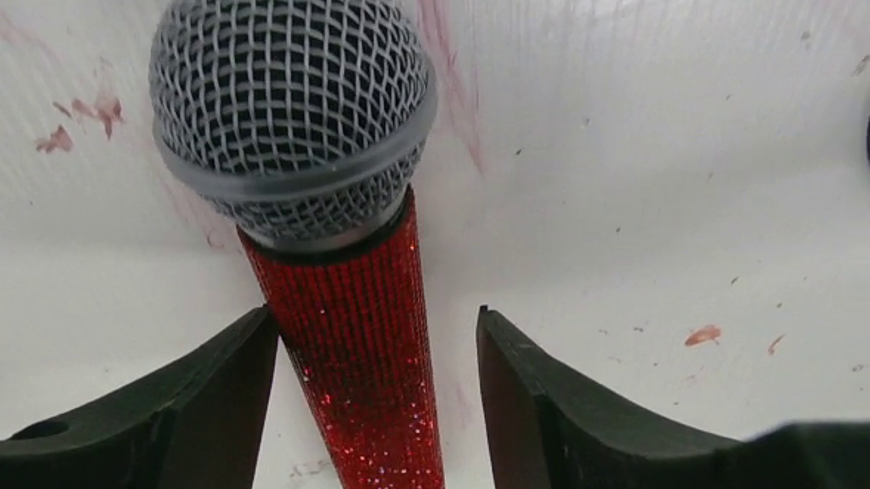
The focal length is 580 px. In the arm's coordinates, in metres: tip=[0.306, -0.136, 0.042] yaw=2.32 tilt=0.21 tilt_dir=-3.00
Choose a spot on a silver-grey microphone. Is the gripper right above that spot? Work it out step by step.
Silver-grey microphone: at (294, 83)
Spot straight below the gripper: (376, 322)
Offset right in the image: about -0.012 m
Offset up in the image: about 0.070 m
Image right, in the arm's axes = (cos(yaw), sin(yaw)) = (cos(2.32), sin(2.32)) = (-0.681, 0.732)
Image up, in the arm's axes = (-sin(yaw), cos(yaw)) = (-0.732, -0.681)
Move = offset right * image right + offset up * image up = -0.012 * (-0.681, 0.732) + 0.070 * (-0.732, -0.681) = (-0.043, -0.056) m
New position = tip + move = (0.306, -0.136) + (-0.043, -0.056) = (0.263, -0.192) m
Distance to move = sqrt((-0.043)^2 + (-0.056)^2) = 0.071 m
Lined up (within 0.02 m)? 0.071 >= 0.02, so no
